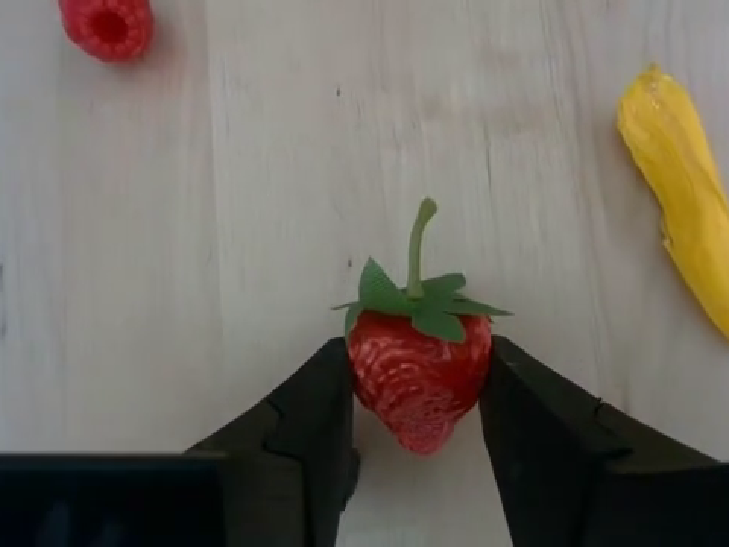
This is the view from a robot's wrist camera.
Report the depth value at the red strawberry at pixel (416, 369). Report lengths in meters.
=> 0.090
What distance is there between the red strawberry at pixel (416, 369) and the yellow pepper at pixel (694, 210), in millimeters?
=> 77
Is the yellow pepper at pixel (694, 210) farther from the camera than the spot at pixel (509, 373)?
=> yep
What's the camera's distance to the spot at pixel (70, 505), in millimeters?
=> 35
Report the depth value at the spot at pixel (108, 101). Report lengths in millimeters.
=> 148
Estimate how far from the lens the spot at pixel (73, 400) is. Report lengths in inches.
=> 5.4
